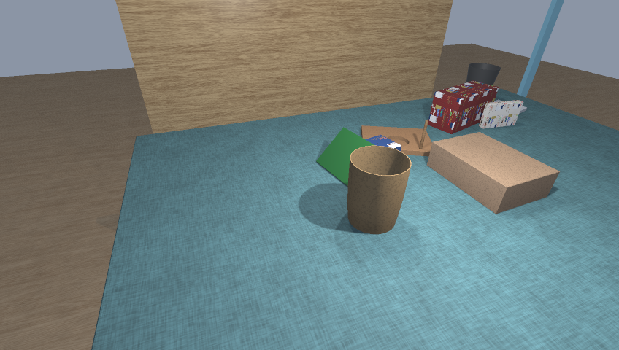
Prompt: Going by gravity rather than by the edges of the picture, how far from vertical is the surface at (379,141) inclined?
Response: roughly 90°

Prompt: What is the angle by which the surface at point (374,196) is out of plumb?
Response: roughly 1°

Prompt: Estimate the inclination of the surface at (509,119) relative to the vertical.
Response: roughly 0°

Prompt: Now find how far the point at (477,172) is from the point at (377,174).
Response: roughly 18.0 cm

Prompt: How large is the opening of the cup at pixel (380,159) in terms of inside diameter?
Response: roughly 8.5 cm

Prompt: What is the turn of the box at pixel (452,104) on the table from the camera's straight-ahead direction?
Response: roughly 54°

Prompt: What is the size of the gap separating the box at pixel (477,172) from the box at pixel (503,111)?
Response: roughly 16.4 cm

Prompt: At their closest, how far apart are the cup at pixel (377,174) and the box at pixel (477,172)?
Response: roughly 15.6 cm

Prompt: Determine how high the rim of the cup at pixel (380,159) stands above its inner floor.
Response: roughly 10.3 cm

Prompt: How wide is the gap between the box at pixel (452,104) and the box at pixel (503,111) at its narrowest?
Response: roughly 1.2 cm

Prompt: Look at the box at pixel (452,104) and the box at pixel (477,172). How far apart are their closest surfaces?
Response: roughly 10.2 cm

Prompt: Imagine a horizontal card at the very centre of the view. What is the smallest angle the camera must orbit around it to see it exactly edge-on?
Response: roughly 33°

